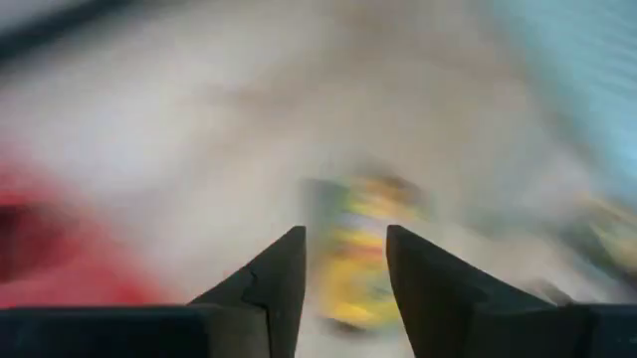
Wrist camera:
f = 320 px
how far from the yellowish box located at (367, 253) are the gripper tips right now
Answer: about 5.0 inches
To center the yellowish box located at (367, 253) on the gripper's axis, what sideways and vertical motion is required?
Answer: right by 0.9 inches, then down by 2.8 inches
